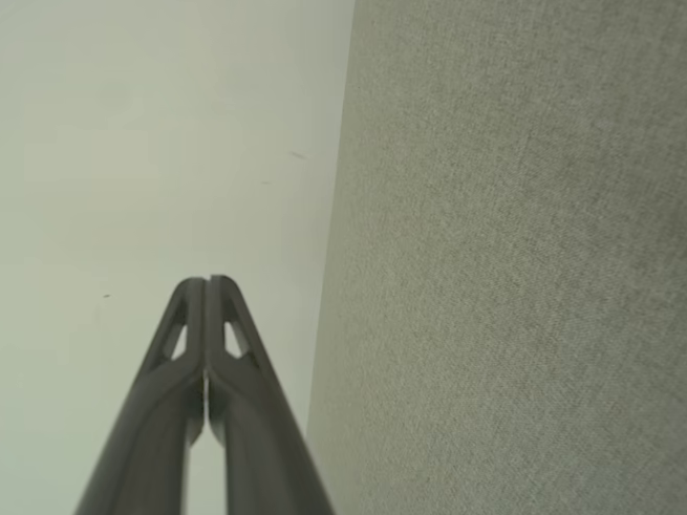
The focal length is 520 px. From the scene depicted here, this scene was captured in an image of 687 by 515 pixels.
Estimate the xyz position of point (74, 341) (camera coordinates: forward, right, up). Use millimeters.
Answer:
(582, -331, -104)

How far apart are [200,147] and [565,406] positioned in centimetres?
47.5

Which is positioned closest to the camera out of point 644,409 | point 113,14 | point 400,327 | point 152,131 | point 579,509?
point 644,409

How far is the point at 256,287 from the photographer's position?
65.8 cm

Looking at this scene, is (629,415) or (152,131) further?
(152,131)

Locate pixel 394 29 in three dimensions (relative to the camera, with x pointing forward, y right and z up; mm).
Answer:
(317, 28, 132)

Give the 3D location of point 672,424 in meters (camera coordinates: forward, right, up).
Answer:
(0.153, 0.086, -0.045)

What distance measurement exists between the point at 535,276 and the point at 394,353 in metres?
0.13

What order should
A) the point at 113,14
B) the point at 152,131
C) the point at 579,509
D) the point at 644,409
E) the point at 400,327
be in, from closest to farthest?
1. the point at 644,409
2. the point at 579,509
3. the point at 400,327
4. the point at 113,14
5. the point at 152,131

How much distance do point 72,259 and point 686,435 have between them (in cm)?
57.5

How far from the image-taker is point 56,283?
0.56 m

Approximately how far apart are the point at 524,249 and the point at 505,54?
0.248ft

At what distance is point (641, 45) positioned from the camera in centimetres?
16.0

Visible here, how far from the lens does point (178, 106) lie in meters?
0.54

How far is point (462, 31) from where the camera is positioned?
24.4 centimetres

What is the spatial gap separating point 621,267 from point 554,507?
3.42 inches

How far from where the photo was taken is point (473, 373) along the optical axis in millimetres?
234

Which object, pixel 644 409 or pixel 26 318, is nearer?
pixel 644 409

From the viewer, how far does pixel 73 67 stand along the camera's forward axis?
49.2cm

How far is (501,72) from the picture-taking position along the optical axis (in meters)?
0.22

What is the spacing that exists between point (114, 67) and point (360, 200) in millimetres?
319

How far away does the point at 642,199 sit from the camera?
16.1 cm
